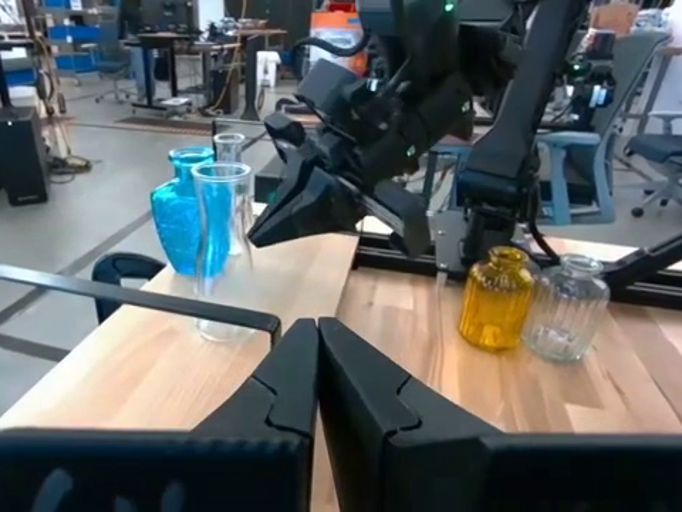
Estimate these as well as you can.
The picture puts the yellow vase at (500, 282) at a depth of 441mm.
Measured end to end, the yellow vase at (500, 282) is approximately 102mm.
